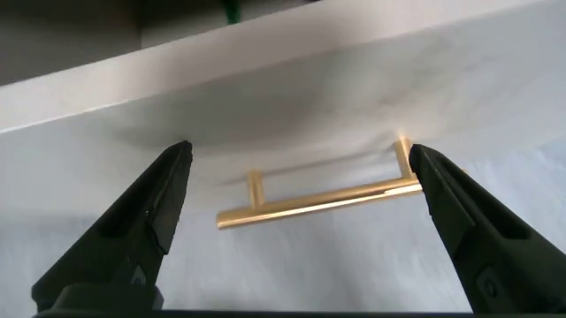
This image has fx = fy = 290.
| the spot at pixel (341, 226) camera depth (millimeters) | 626 |
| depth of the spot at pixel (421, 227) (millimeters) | 604 |
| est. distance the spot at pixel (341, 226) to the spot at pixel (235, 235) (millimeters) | 238 |
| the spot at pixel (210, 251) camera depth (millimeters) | 662 |
